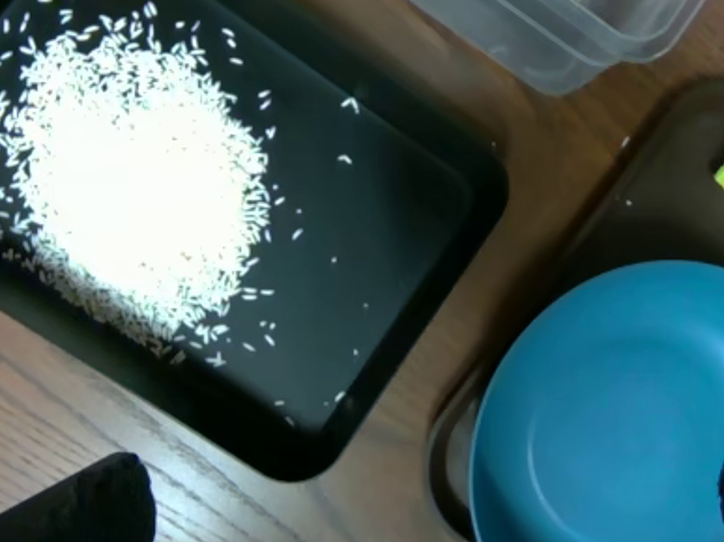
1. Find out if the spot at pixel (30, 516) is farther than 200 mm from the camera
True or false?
false
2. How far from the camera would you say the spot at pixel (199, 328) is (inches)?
12.6 in from the camera.
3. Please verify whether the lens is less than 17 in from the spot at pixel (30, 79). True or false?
true
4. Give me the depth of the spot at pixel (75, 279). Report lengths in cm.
Roughly 32.0 cm.
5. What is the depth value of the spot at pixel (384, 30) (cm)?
32.8 cm or so.
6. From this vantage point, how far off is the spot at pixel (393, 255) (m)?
About 0.324 m from the camera.
